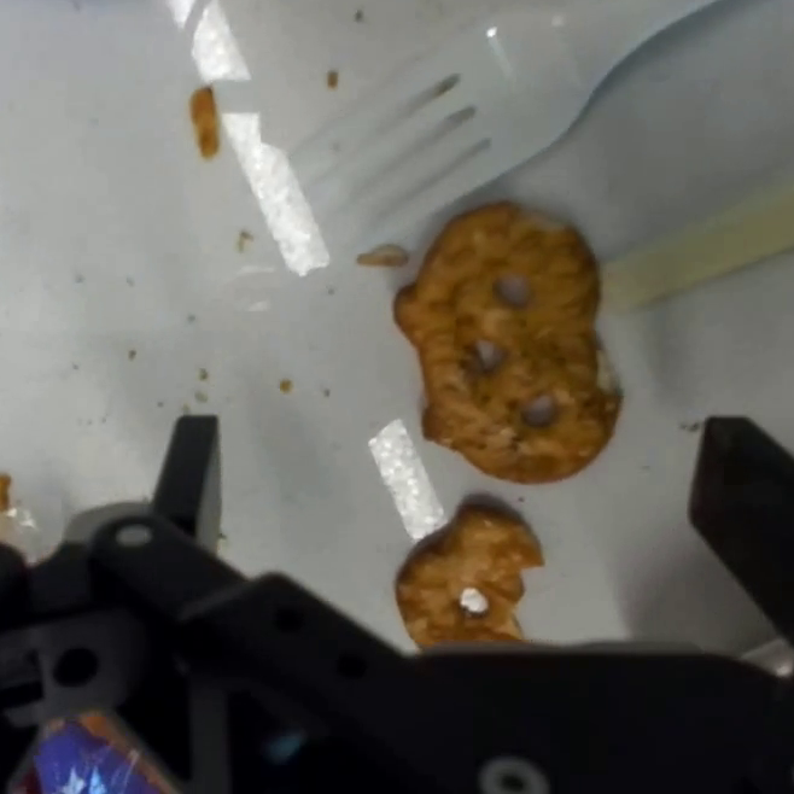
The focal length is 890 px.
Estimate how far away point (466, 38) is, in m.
0.168
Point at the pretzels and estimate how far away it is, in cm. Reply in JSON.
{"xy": [473, 407], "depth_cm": 18.5}
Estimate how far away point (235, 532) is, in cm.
20.2
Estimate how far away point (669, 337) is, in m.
0.182
